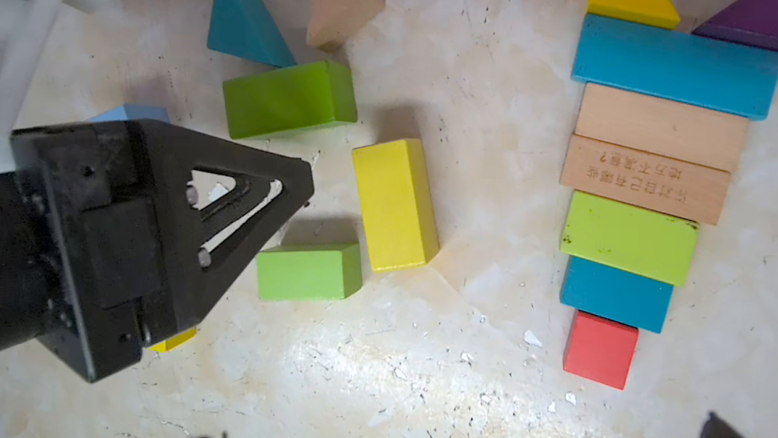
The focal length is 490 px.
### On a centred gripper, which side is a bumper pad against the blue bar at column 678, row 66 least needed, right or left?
left

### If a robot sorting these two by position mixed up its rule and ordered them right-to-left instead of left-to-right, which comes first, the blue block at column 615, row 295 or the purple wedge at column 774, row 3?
the purple wedge

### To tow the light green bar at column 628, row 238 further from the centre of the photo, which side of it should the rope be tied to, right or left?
right

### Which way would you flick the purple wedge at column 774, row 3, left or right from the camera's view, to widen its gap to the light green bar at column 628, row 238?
right

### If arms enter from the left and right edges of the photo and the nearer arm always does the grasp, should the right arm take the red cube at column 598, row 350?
yes

